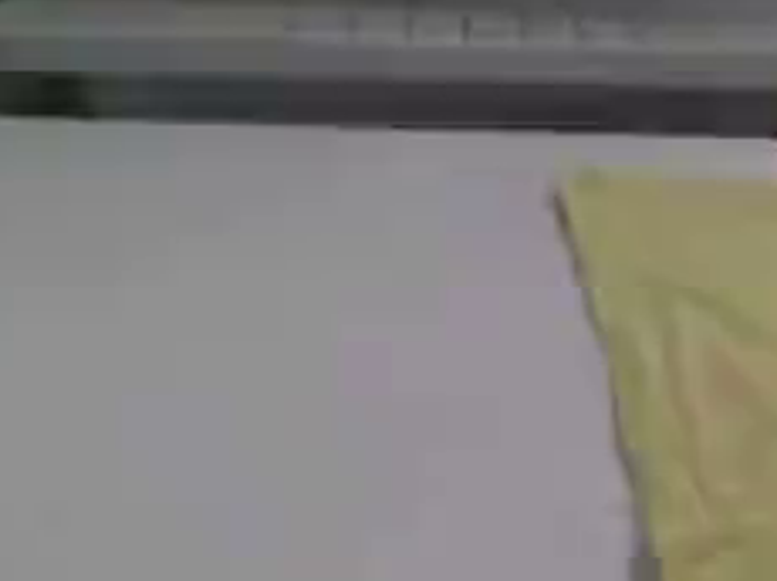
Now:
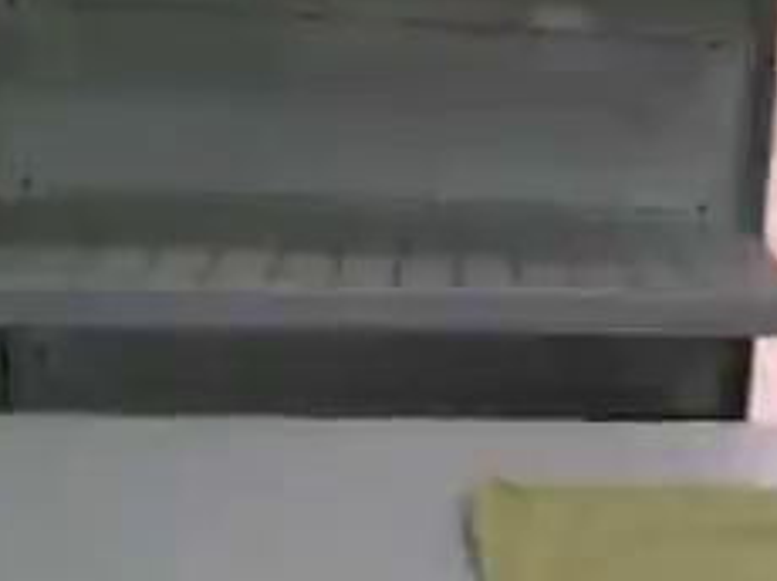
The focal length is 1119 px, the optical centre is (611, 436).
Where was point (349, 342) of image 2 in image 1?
[415, 105]
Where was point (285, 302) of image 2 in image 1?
[363, 54]
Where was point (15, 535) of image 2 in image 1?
[192, 206]
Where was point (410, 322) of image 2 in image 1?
[480, 75]
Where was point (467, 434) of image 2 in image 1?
[554, 144]
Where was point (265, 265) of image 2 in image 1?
[340, 20]
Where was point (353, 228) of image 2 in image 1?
out of view
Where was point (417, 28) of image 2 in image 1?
out of view
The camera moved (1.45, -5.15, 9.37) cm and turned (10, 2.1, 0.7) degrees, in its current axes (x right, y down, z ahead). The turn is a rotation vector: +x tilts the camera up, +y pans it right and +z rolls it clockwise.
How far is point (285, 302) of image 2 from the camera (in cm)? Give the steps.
In image 1: (363, 54)
Lens distortion: small
Corrected for the turn = (363, 54) rotated by (-10, -2.1, -0.7) degrees = (328, 263)
Disparity in x = 328 - 285 = 43 px
Pixels from centre = 328 - 611 = -283 px
Depth = (focal length * move right - pixels from centre * move ahead) / disparity = (1119 * 1.45 - (-283) * 9.37) / 43 = (1622.55 - (-2651.71)) / 43 = 4274.26 / 43 = 99.4 cm
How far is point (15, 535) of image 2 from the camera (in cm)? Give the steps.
In image 1: (192, 206)
Lens distortion: small
Corrected for the turn = (192, 206) rotated by (-10, -2.1, -0.7) degrees = (152, 408)
Disparity in x = 152 - 15 = 137 px
Pixels from centre = 152 - 611 = -459 px
Depth = (focal length * move right - pixels from centre * move ahead) / disparity = (1119 * 1.45 - (-459) * 9.37) / 137 = (1622.55 - (-4300.83)) / 137 = 5923.38 / 137 = 43.2 cm
